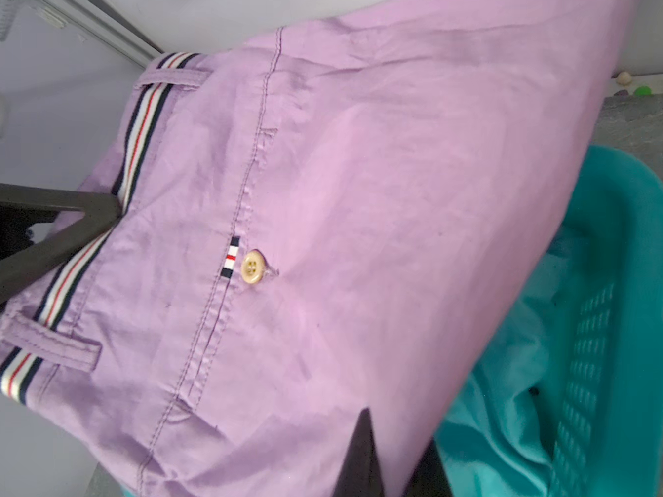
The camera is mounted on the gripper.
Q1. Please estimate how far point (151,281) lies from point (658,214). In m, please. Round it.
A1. approx. 0.22 metres

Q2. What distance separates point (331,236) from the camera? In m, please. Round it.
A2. approx. 0.12 metres

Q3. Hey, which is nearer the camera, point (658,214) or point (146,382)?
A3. point (658,214)

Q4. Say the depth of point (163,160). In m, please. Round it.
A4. approx. 0.20 metres

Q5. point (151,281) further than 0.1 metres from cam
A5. yes

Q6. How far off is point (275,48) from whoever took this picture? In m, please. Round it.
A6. approx. 0.18 metres

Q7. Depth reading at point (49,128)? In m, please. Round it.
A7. approx. 0.49 metres

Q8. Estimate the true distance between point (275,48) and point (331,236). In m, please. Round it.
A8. approx. 0.11 metres

